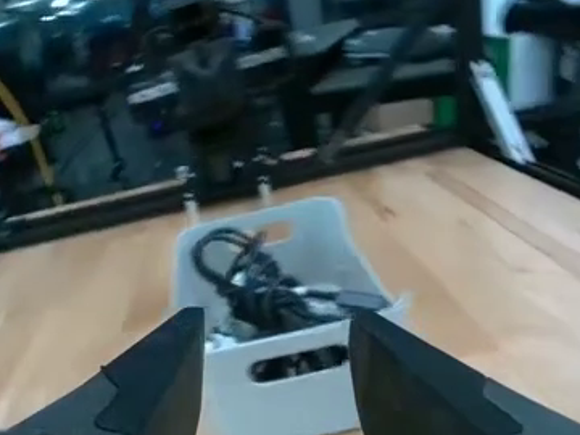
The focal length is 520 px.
[request] If the end effector should aim straight at the tray at pixel (331, 390), what in-plane move is needed? [centimetres]
[reply] right by 4.8 cm, then down by 13.0 cm
[request] How deep is the tray at pixel (331, 390) relative to the fingertips, in the gripper's pointing direction? [centimetres]
[reply] 15.9 cm
